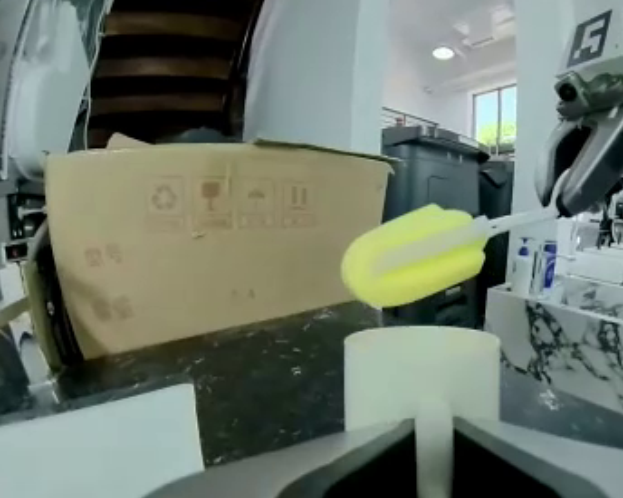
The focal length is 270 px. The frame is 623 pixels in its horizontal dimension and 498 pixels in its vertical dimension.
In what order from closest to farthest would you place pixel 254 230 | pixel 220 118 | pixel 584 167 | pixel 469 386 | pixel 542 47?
1. pixel 469 386
2. pixel 584 167
3. pixel 254 230
4. pixel 542 47
5. pixel 220 118

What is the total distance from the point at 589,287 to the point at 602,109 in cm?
92.2

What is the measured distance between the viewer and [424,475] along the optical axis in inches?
2.98

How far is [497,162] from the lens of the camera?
1.189m

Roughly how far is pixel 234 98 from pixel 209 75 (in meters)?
0.272

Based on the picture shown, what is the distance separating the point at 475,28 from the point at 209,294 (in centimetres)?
502.2

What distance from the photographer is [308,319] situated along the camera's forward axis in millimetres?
439

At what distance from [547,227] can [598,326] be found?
25.44 inches

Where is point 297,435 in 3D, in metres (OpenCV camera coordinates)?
(-0.020, 0.142, 0.194)

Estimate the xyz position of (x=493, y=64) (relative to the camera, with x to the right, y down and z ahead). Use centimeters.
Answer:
(248.9, -302.5, 323.1)

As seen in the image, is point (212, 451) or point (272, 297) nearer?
point (212, 451)

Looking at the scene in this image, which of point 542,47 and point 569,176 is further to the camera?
point 542,47

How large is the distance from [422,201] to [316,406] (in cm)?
86.4

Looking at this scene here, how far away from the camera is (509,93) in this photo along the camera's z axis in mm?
3502

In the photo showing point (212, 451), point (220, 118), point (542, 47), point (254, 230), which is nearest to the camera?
point (212, 451)

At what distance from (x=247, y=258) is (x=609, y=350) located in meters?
0.749

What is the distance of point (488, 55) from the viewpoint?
329.4 centimetres

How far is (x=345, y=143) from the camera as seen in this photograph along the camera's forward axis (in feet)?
2.372

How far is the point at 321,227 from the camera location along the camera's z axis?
17.83 inches

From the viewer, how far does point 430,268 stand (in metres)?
0.134

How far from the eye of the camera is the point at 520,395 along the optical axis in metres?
0.175

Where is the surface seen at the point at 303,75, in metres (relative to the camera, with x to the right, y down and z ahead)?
(-0.069, -0.654, 1.011)

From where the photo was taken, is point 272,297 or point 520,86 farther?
point 520,86
